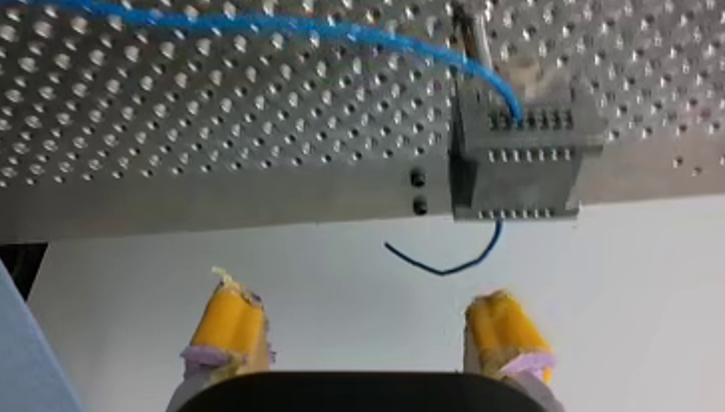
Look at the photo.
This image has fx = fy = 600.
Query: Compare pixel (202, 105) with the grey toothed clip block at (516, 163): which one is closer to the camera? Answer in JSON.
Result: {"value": "grey toothed clip block at (516, 163)"}
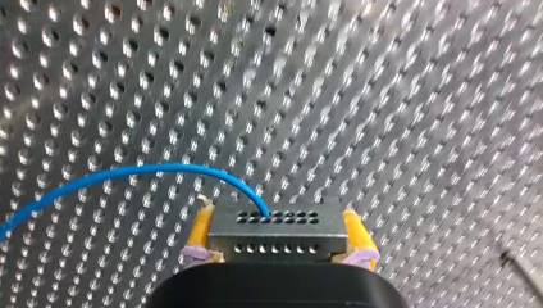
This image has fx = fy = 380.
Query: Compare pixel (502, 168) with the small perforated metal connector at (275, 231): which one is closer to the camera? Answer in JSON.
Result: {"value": "small perforated metal connector at (275, 231)"}
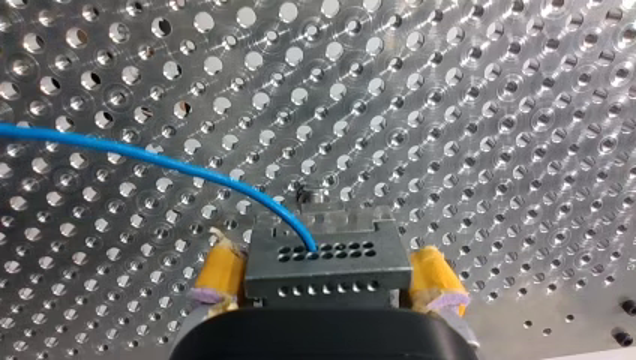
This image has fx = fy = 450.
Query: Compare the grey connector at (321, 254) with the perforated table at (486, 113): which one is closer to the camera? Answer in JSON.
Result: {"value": "grey connector"}
